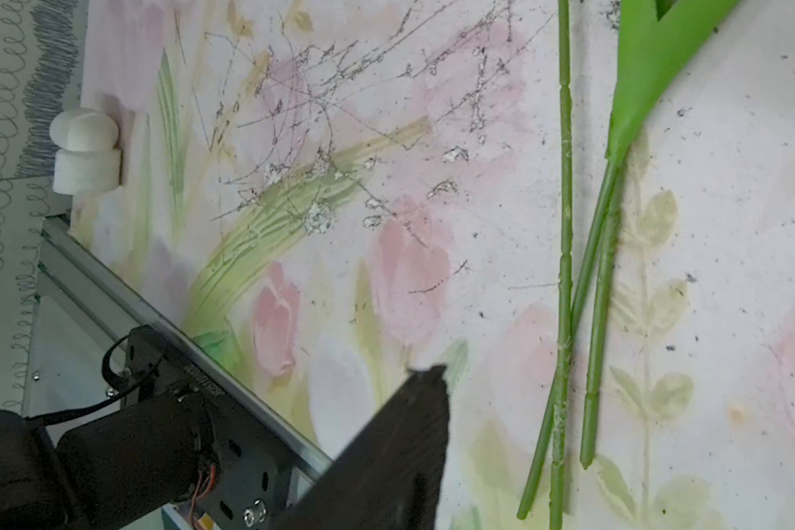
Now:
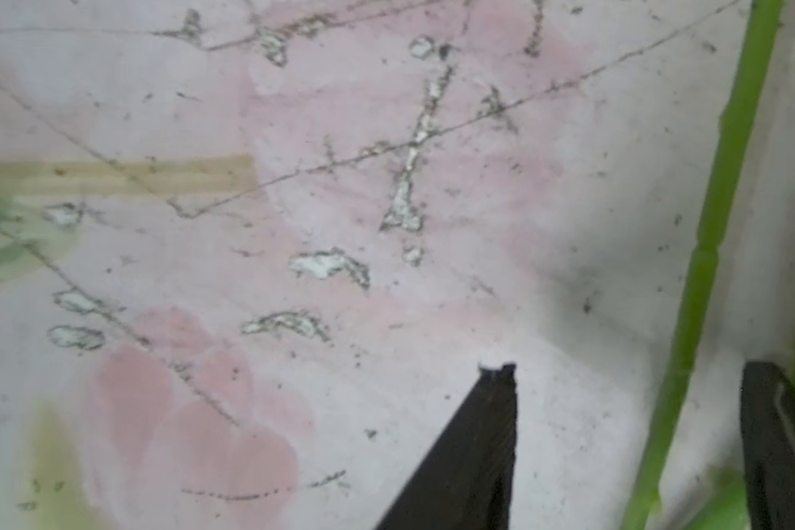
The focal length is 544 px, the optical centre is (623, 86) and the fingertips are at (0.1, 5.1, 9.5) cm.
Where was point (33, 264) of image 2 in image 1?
[359, 190]
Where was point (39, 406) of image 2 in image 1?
[358, 262]
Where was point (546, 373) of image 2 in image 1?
[533, 180]
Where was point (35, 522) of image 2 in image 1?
[355, 330]
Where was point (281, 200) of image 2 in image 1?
[437, 131]
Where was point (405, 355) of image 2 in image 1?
[483, 189]
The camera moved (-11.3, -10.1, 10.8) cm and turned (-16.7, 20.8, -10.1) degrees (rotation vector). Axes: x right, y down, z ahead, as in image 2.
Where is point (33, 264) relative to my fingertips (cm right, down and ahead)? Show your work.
Match in image 1: (359, 190)
Lens distortion: small
Corrected for the turn = (359, 190) rotated by (16.7, -20.8, 10.1) degrees = (42, -48)
Shift in y = -48 - 264 = -312 px
Pixels from centre = -48 - 86 = -134 px
Depth = (focal length * move down - pixels from centre * move ahead) / shift = (544 * (-10.1) - (-134) * 10.8) / (-312) = (-5494.4 - (-1447.2)) / (-312) = -4047.2 / (-312) = 13.0 cm
Right of the camera: about -14.1 cm
Down from the camera: about 4.0 cm
Offset = (right, down, depth) - fingertips = (-14.1, 4.0, 13.0) - (0.1, 5.1, 9.5) = (-14.2, -1.1, 3.5) cm
Between the fingers? no
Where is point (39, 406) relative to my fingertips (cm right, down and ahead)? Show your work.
Match in image 1: (358, 262)
Lens distortion: small
Corrected for the turn = (358, 262) rotated by (16.7, -20.8, 10.1) degrees = (44, 43)
Shift in y = 43 - 406 = -363 px
Pixels from centre = 43 - 86 = -43 px
Depth = (focal length * move down - pixels from centre * move ahead) / shift = (544 * (-10.1) - (-43) * 10.8) / (-363) = (-5494.4 - (-464.4)) / (-363) = -5030 / (-363) = 13.9 cm
Right of the camera: about -15.0 cm
Down from the camera: about 7.7 cm
Offset = (right, down, depth) - fingertips = (-15.0, 7.7, 13.9) - (0.1, 5.1, 9.5) = (-15.1, 2.6, 4.4) cm
Between the fingers? no
